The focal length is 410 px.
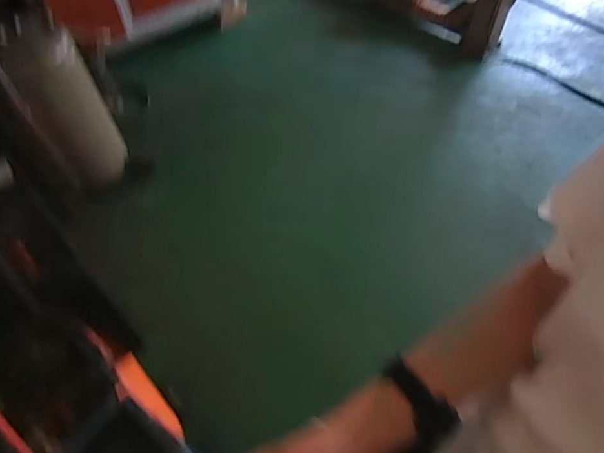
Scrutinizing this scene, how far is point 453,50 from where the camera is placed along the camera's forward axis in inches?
96.37

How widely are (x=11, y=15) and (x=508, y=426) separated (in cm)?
164.8

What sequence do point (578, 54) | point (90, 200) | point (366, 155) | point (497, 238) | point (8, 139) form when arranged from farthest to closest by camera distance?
1. point (578, 54)
2. point (366, 155)
3. point (497, 238)
4. point (90, 200)
5. point (8, 139)

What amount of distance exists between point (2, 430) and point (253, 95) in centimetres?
181.8

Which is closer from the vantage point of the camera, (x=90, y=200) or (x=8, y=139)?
(x=8, y=139)

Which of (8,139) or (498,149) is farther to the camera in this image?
(498,149)

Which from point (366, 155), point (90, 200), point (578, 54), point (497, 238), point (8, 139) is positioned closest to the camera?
point (8, 139)

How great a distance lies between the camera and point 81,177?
5.236ft

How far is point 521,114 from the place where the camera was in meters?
2.003

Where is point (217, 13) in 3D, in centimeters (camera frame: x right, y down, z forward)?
(-49.2, -125.1, 245.6)

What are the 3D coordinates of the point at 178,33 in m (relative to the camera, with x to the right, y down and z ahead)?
(-0.692, -1.091, 2.377)

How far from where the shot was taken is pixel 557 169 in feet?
6.181

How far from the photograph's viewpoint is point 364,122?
211.1 centimetres

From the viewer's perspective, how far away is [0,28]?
127.9 centimetres

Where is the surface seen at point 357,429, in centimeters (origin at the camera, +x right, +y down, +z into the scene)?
(4.6, 16.5, 33.1)

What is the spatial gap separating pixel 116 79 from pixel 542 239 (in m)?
2.052

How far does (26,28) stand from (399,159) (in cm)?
154.4

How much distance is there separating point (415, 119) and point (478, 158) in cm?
37.5

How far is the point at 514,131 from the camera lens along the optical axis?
6.498 ft

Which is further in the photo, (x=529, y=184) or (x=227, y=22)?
(x=227, y=22)

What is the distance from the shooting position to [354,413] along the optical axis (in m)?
0.338

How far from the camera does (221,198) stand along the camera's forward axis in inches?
75.95

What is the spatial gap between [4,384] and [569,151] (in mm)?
2246
